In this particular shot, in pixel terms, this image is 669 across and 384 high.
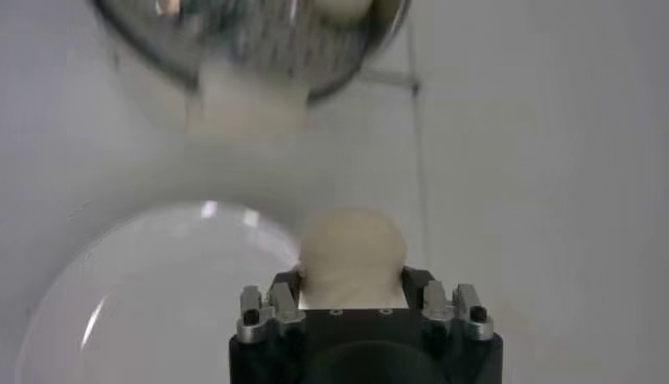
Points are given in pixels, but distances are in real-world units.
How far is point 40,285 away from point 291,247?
0.261 metres

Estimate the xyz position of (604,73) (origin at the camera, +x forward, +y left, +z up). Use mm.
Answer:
(373, -293, 137)

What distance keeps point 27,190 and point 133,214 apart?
9.8 cm

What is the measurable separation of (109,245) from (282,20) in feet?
0.956

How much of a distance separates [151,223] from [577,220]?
0.471m

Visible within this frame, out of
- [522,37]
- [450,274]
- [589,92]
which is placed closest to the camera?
[589,92]

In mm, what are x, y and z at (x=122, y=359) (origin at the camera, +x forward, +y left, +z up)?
(362, 228, -171)

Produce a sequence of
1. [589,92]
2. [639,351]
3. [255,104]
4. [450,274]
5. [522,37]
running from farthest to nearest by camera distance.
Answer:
[450,274] → [522,37] → [589,92] → [639,351] → [255,104]

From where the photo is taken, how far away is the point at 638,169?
0.337 m

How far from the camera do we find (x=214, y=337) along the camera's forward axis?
0.408m

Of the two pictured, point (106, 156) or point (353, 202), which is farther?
point (353, 202)

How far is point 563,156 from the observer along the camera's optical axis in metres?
0.398

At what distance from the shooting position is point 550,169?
409 mm

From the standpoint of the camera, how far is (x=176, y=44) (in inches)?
11.47

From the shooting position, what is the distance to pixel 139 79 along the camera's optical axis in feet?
1.349

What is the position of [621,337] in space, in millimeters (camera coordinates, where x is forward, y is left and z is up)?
(343, -286, -140)

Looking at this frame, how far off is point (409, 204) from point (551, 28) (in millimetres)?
304

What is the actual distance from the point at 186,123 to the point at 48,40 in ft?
0.530

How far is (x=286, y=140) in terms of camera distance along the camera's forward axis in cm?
48.8

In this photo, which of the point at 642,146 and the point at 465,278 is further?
the point at 465,278

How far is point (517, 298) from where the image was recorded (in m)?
0.439

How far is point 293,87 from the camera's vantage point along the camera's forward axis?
0.914ft

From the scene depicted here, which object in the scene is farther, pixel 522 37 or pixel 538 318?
pixel 522 37
